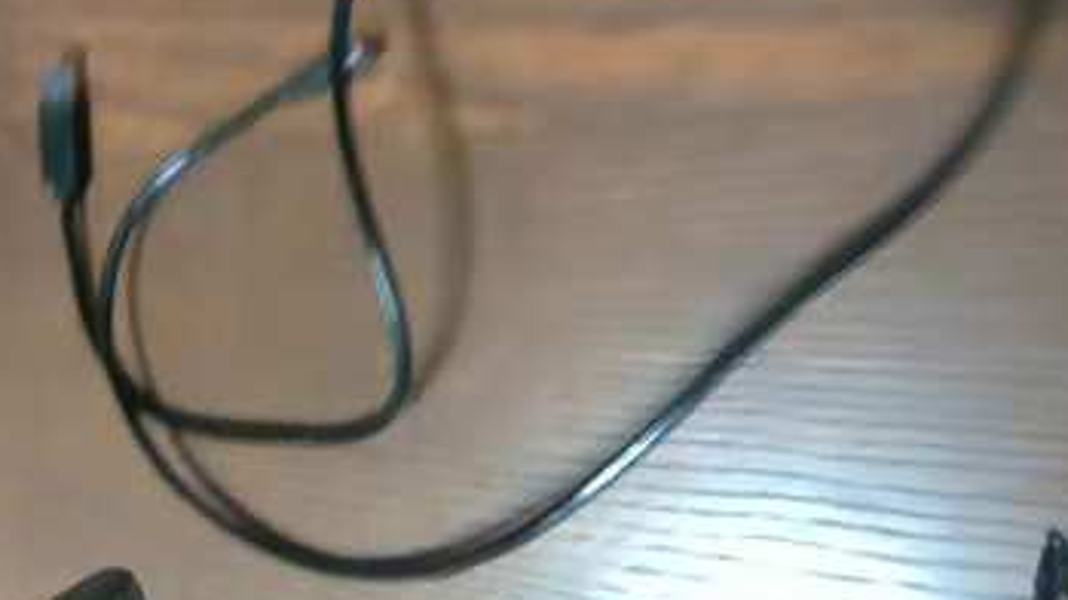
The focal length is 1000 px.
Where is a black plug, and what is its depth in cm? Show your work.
Location: (65, 84)
Endpoints: (64, 53), (64, 200)
Size in the image = 200 - 53 = 147 px
Physical size ≈ 4.7 cm
Distance = focal length × physical size / size in the image = 1000 × 4.7 / 147 = 32.0 cm
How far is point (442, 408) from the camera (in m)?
0.263
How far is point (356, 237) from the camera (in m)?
0.270
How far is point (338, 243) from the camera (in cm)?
27.4
